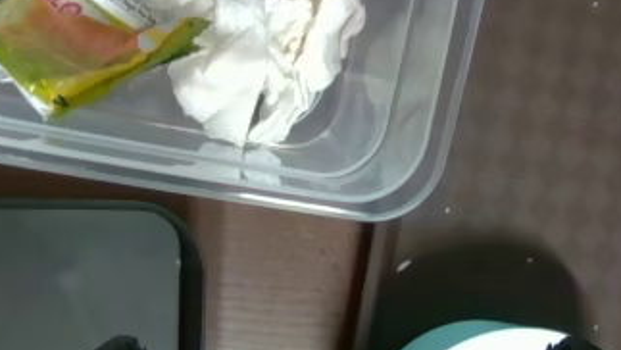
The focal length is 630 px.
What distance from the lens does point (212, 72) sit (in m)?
0.207

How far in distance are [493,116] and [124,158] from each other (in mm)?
153

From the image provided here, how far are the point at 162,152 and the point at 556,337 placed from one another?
6.49 inches

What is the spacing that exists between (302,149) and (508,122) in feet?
0.300

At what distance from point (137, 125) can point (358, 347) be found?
128 mm

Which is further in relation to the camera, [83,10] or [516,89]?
[516,89]

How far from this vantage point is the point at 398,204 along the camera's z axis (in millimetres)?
162

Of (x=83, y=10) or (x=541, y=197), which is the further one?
(x=541, y=197)

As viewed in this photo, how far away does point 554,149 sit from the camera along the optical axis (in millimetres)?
273

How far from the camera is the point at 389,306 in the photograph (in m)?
0.267

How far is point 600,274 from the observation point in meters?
0.281

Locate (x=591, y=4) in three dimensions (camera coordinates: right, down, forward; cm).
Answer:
(12.6, -7.6, 27.0)

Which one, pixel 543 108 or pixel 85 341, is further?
pixel 543 108

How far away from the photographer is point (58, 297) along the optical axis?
0.247m

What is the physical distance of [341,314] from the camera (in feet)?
0.876

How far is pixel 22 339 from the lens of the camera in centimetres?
24.6

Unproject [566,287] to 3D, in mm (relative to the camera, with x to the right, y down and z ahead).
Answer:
(116, 51, 279)

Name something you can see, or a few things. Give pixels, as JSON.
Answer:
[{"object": "clear tub", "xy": [460, 54]}]
